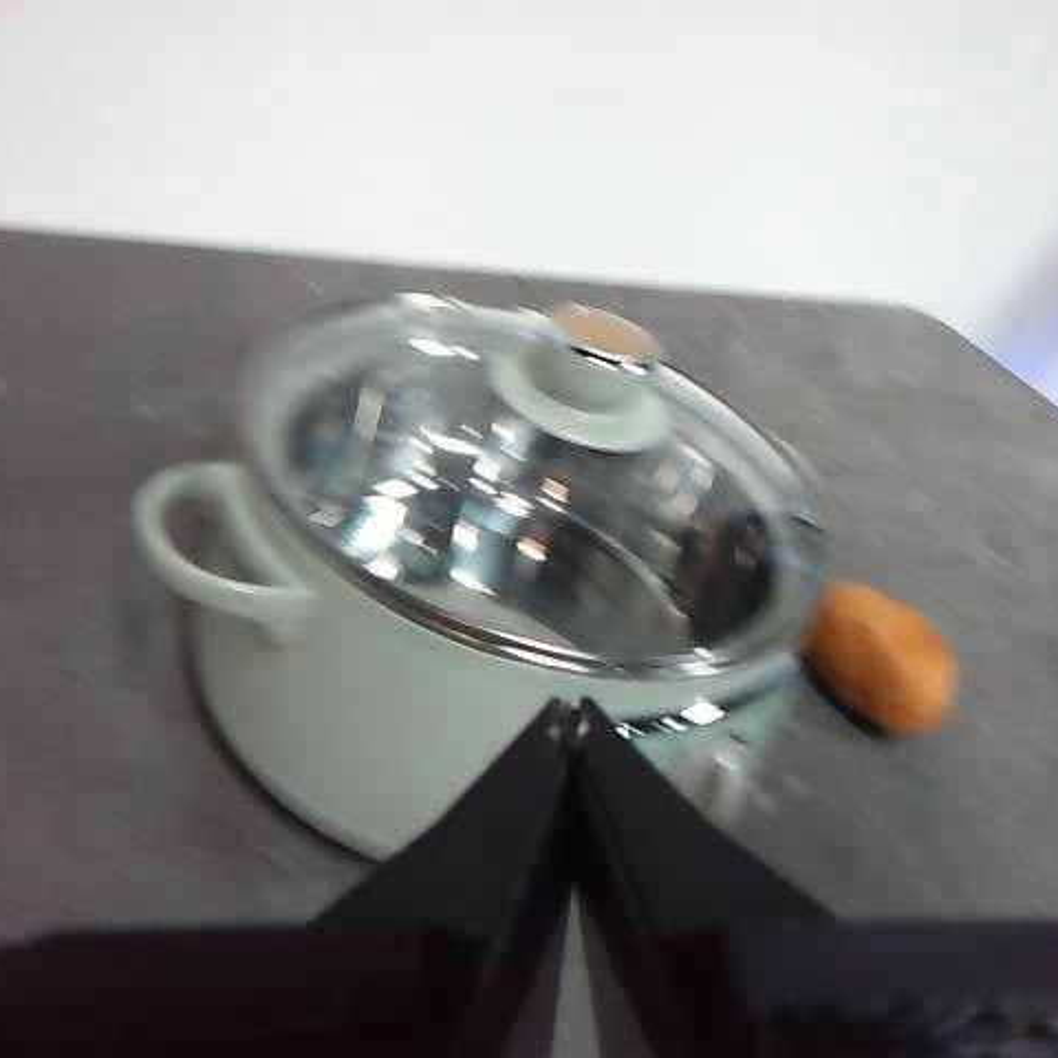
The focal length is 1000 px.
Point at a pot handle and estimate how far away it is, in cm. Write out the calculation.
Position in the image: (281, 605)
Edges: (172, 589), (263, 535)
Span in pixels = sqrt((263 - 172)^2 + (589 - 535)^2) = 106 px
Physical span ≈ 3.5 cm
Distance = focal length * physical span / span in pixels = 1000 * 3.5 / 106 = 33.0 cm
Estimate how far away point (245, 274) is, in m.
0.746
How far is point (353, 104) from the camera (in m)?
0.758
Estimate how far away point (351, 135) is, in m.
0.773
